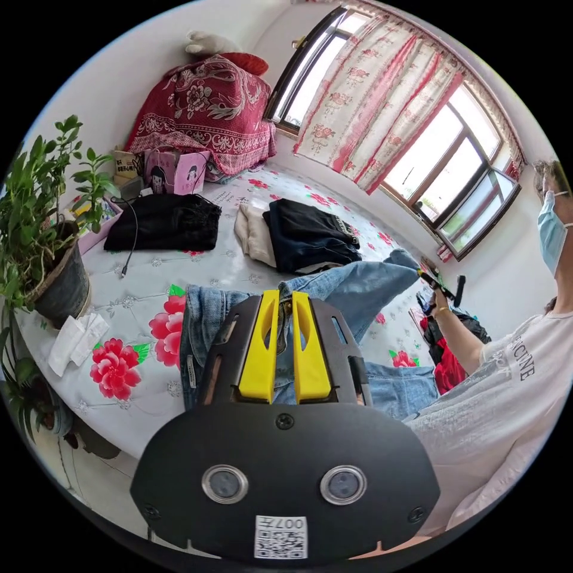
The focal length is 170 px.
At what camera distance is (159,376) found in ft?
0.907

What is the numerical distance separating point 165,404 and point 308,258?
585 mm

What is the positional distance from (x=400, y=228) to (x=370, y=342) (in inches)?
79.91

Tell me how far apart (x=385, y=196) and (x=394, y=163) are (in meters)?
0.495

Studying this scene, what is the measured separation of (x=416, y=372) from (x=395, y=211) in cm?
191.3

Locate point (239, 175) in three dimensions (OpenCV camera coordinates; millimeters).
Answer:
(-360, -853, 1023)

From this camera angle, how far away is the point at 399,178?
1.604 meters

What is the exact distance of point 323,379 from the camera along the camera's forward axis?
0.066 meters

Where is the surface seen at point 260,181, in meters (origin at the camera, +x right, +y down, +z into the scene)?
(-0.214, -0.856, 1.123)

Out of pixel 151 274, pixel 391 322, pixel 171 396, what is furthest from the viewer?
pixel 391 322

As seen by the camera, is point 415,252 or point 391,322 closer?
point 391,322

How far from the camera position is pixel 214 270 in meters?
0.504

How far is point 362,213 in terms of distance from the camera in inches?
69.15

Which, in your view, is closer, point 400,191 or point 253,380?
point 253,380

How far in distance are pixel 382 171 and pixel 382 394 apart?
185.0 cm

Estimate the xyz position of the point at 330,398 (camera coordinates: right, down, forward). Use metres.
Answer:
(0.018, 0.045, 0.061)

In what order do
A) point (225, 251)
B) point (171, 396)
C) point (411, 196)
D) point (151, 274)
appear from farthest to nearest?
point (411, 196)
point (225, 251)
point (151, 274)
point (171, 396)

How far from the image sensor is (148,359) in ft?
0.934

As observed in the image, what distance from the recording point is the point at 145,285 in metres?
0.371

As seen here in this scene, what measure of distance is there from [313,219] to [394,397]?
766mm

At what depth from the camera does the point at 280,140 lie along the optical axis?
1.318 m

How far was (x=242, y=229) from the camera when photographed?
0.652m

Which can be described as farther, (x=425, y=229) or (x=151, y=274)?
(x=425, y=229)
